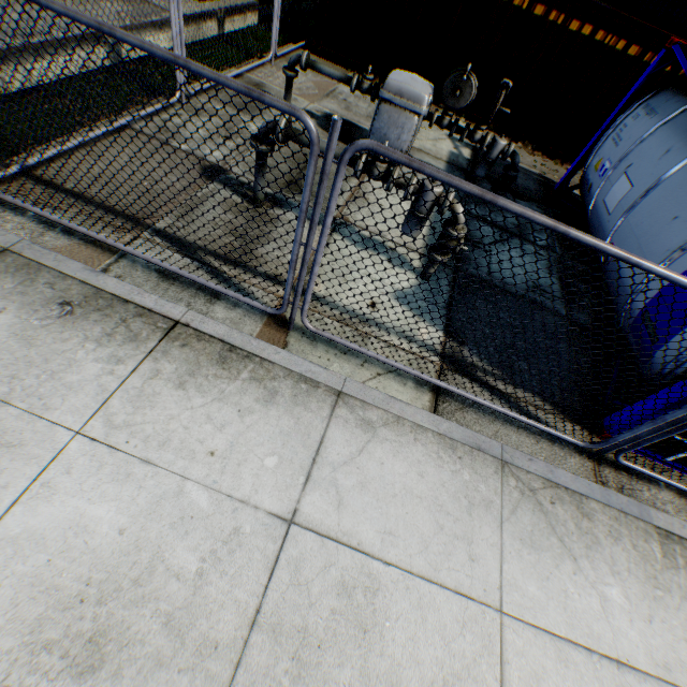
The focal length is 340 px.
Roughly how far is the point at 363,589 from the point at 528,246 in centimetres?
644

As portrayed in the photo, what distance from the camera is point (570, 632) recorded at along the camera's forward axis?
2852 mm

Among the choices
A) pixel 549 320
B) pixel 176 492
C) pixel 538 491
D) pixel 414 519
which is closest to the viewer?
pixel 176 492

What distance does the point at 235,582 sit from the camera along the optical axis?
2.47 meters

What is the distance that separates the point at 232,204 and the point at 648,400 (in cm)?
573

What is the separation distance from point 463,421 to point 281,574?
235 centimetres

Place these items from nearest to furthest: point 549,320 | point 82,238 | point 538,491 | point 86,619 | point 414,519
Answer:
point 86,619
point 414,519
point 538,491
point 82,238
point 549,320

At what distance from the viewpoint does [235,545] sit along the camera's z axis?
2.60 meters

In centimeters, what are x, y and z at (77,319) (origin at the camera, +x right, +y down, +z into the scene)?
(-258, -23, 333)

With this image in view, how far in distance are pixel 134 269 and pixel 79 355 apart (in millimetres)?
1183

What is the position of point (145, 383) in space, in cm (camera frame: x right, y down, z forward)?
(-181, 37, 314)

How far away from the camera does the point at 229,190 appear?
5160mm

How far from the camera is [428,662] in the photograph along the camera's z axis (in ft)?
8.17

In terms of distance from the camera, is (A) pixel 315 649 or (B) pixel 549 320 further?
(B) pixel 549 320

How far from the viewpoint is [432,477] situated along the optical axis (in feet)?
10.9

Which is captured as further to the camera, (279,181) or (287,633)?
(279,181)

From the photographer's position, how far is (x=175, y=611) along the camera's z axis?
2.30 m

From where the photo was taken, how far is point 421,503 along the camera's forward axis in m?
3.15

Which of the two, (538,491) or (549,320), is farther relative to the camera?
(549,320)

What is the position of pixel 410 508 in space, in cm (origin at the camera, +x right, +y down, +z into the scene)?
(61, 149, 311)

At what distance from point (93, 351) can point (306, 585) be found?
275cm

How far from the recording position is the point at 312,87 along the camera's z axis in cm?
850

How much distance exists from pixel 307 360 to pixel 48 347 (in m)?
2.36
